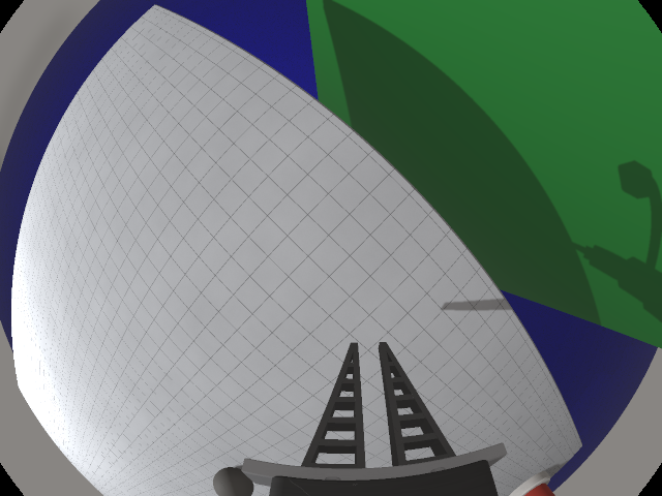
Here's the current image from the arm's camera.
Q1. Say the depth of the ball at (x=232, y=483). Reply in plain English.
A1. Seen from the camera, the ball at (x=232, y=483) lies at a depth of 143mm.

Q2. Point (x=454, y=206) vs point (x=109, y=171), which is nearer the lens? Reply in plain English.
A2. Between point (x=454, y=206) and point (x=109, y=171), the one that comes first in depth is point (x=109, y=171).

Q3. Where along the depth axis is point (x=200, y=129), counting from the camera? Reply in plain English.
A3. The distance from the camera to point (x=200, y=129) is 156mm.

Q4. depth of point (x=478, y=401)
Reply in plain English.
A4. Point (x=478, y=401) sits 165mm from the camera.

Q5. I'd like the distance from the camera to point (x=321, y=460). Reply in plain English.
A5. Point (x=321, y=460) is at a depth of 170mm.

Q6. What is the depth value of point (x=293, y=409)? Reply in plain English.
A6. Judging by eye, point (x=293, y=409) is 167mm from the camera.

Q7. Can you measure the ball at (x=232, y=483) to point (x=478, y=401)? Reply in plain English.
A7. The actual distance between the ball at (x=232, y=483) and point (x=478, y=401) is close to 245mm.

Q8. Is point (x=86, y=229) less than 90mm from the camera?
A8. No.

